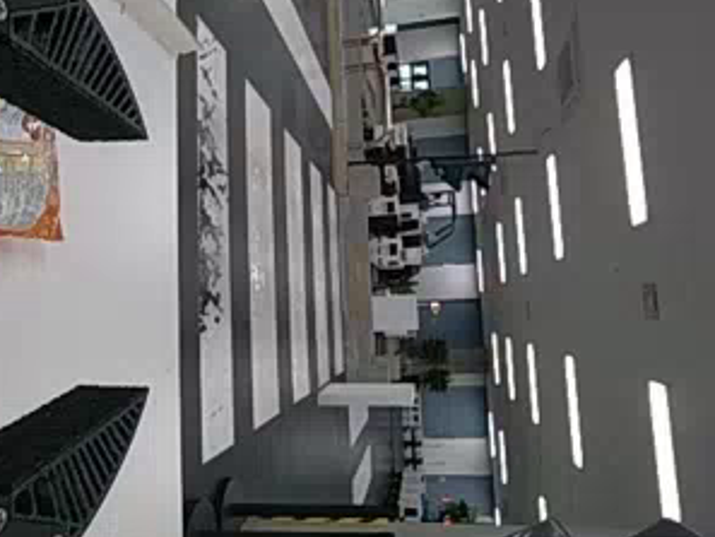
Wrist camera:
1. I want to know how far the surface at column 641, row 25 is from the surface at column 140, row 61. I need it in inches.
That's roughly 164.1 in.
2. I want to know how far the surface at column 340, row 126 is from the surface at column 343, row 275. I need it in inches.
That's roughly 76.8 in.
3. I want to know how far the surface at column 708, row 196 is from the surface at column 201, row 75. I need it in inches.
That's roughly 113.8 in.
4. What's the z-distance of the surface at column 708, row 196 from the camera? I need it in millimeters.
I'd estimate 3051 mm.
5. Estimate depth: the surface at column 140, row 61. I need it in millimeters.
Estimated at 652 mm.
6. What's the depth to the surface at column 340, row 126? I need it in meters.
It's 6.802 m away.
